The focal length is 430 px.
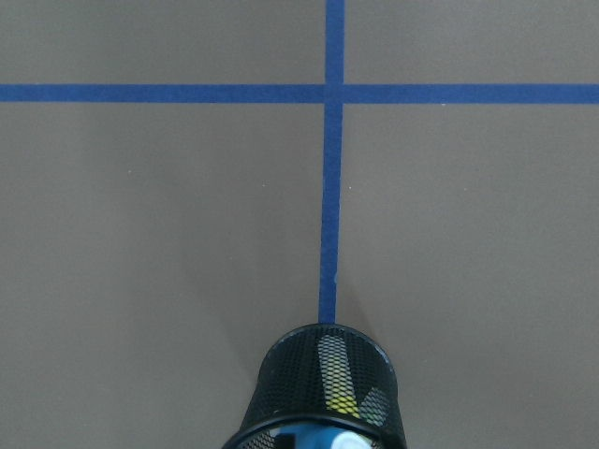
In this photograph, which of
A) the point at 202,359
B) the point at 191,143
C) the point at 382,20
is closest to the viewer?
the point at 382,20

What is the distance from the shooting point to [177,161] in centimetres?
24.8

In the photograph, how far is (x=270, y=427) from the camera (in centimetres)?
17.5

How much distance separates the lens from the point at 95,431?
0.928 ft

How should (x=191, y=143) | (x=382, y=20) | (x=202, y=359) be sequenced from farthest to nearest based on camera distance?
(x=202, y=359), (x=191, y=143), (x=382, y=20)

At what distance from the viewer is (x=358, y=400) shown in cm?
19.1

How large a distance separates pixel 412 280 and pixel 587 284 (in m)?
0.09

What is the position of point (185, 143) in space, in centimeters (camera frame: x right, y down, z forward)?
(-6.5, -4.5, 24.6)

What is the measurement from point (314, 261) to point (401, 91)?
105 mm

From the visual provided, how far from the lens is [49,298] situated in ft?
0.89

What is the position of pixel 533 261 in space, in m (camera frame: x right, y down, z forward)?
(0.128, 0.021, 0.235)

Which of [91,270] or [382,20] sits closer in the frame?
[382,20]

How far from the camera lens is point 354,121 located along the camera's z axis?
0.23 meters

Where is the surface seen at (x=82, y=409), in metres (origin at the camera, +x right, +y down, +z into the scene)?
(-0.142, 0.122, 0.281)

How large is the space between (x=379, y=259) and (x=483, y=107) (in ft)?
0.32

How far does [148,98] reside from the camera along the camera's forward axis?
0.24 m

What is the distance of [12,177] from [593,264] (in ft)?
1.11

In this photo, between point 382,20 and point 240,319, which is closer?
point 382,20

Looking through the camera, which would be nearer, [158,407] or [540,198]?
[540,198]

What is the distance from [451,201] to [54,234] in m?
0.23

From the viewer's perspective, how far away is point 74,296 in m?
0.27

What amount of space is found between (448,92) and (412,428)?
0.20m

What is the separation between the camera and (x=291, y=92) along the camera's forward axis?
23.5cm
